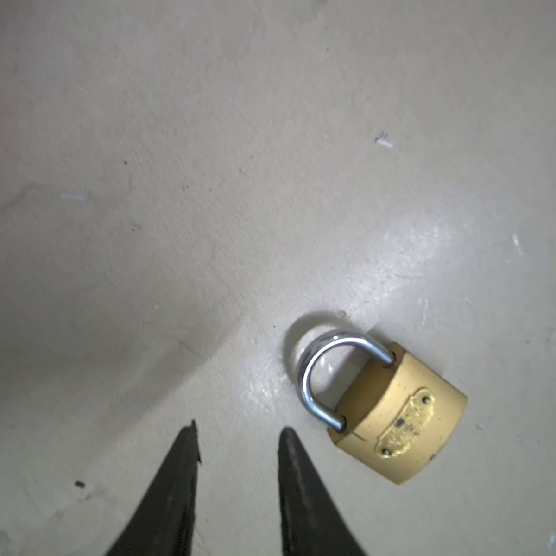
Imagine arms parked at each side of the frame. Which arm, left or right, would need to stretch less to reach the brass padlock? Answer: right
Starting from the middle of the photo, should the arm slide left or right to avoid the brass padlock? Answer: left
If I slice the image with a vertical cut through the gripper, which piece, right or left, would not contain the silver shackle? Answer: left
